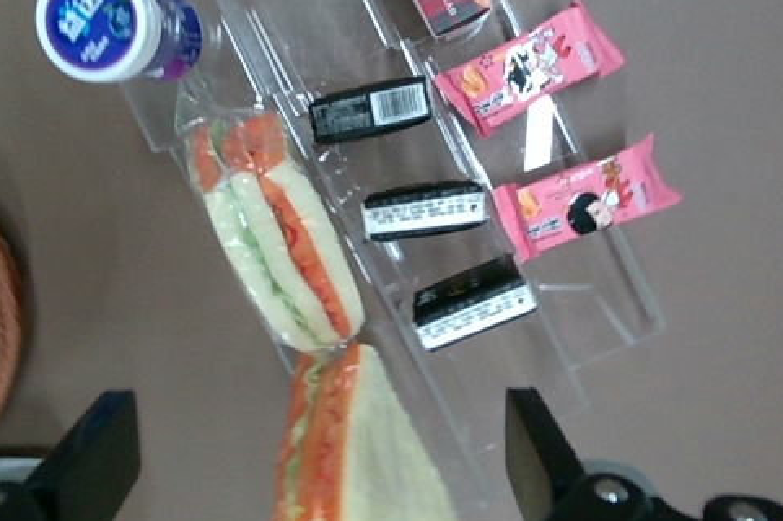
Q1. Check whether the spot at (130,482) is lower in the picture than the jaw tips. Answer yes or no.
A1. Yes.

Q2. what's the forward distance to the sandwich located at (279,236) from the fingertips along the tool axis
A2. Roughly 14.4 cm.

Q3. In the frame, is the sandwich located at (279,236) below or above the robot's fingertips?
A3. Above.

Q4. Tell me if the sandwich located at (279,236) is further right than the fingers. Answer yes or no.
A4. No

